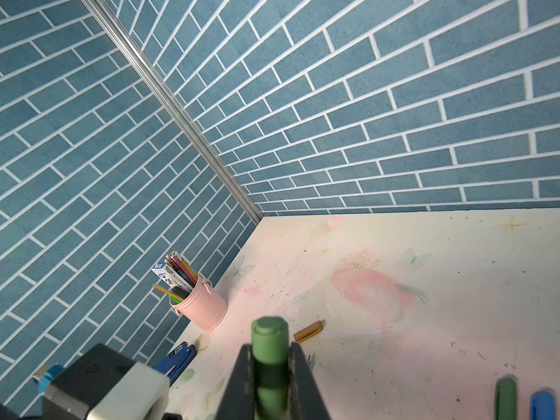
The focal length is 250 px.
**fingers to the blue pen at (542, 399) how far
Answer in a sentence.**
The gap between the jaw tips and the blue pen at (542, 399) is about 13.8 inches.

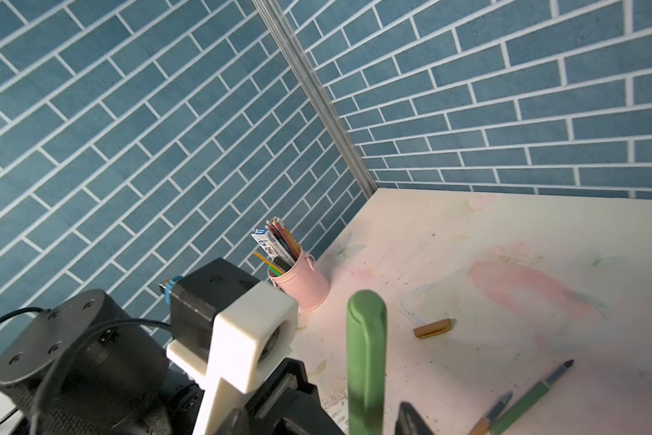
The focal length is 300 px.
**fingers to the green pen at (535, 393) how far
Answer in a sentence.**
The gap between the jaw tips and the green pen at (535, 393) is about 14.5 inches.

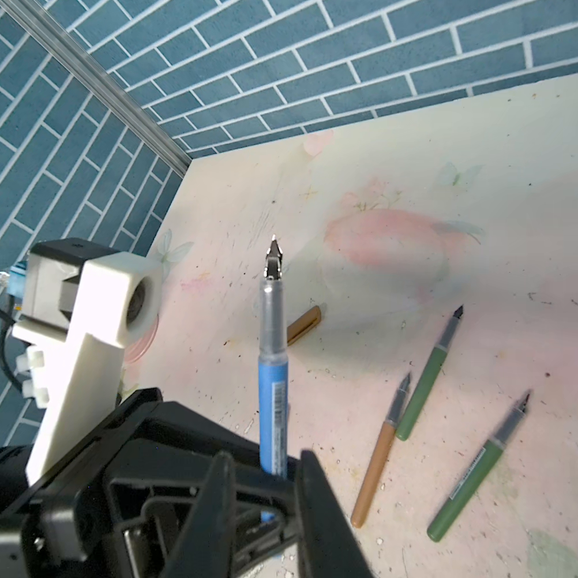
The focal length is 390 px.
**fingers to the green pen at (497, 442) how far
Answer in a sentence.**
The gap between the jaw tips and the green pen at (497, 442) is about 11.0 inches.

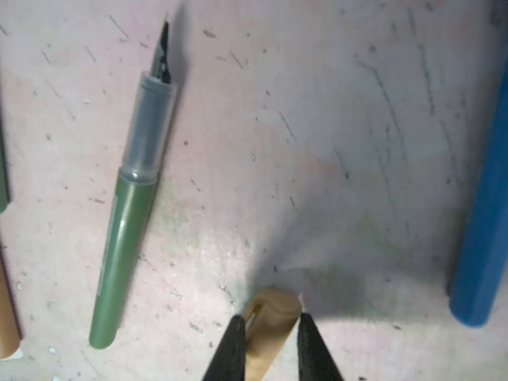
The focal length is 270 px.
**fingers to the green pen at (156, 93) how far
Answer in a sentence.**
The gap between the jaw tips and the green pen at (156, 93) is about 3.2 inches.

